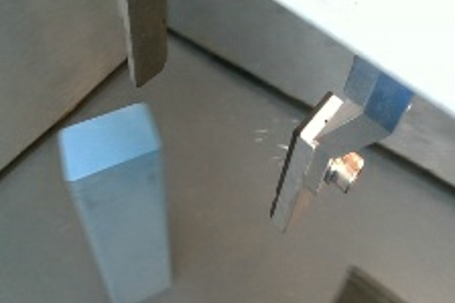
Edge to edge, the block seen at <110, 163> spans 3.9 cm.
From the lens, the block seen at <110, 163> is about 13.5 cm away.
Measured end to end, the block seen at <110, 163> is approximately 10.0 cm.
